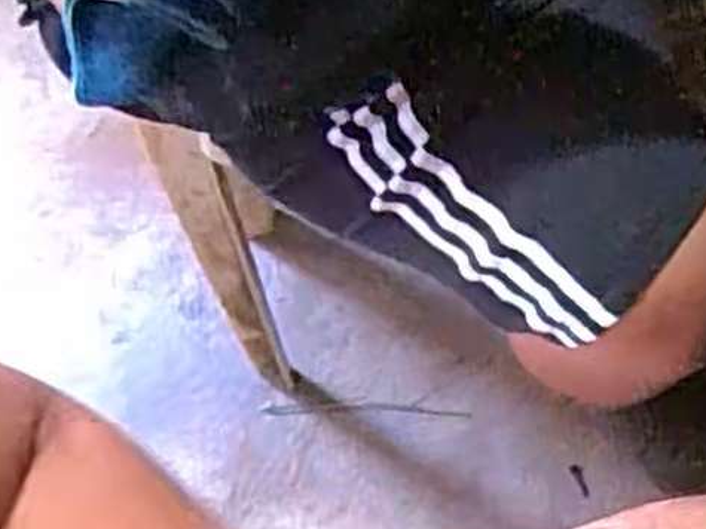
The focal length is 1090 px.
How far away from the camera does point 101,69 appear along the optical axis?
68.9cm

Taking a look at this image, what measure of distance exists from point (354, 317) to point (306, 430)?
0.133 m

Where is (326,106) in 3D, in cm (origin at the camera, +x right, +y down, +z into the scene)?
(-1.3, -9.6, 67.5)

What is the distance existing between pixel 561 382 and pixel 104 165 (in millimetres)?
882

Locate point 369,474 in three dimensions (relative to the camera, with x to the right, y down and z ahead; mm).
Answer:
(25, 212, 1163)

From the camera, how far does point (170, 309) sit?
1299mm

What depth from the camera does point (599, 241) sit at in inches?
31.74

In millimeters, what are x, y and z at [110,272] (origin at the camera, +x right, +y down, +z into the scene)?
(-265, 5, 1364)

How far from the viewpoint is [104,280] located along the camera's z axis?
136.9 centimetres

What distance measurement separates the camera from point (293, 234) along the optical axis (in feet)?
4.241

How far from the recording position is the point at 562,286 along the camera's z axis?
2.075ft

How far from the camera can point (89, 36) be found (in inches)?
26.79

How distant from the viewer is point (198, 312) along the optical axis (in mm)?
1276

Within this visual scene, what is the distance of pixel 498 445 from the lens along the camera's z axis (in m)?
1.117
